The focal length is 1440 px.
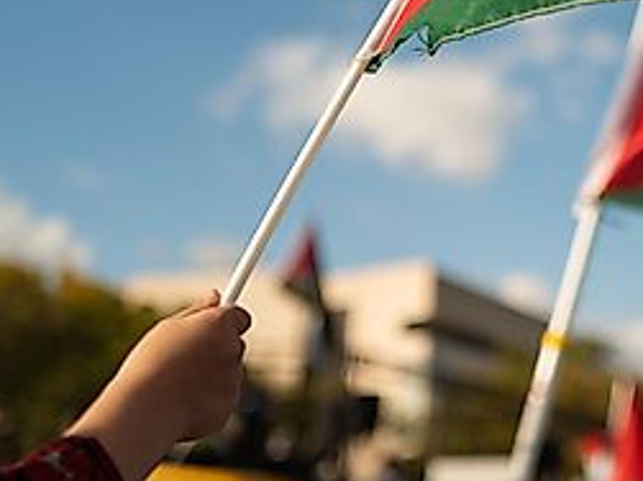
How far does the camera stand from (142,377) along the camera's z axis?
1681 mm

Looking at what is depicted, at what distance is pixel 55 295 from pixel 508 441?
25.0m

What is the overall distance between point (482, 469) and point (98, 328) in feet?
106

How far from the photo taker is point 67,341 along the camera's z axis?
179 feet

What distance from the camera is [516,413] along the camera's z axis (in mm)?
77169

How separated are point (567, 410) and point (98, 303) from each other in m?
28.6

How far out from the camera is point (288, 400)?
7019cm

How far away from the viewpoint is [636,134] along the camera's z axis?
6401 millimetres

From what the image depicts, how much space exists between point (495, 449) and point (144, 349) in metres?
70.2

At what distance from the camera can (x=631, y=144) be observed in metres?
6.35

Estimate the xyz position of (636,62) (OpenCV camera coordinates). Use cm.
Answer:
(146, -83, 658)

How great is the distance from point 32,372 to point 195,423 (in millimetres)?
52112

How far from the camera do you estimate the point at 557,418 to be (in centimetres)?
7615

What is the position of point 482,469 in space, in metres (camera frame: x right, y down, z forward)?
(2.89, 4.09, 26.05)

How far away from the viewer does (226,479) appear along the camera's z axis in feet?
57.1

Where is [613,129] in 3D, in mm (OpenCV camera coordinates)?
(1296, -492, 6332)

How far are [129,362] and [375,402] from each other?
14274mm

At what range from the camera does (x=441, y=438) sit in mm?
76070
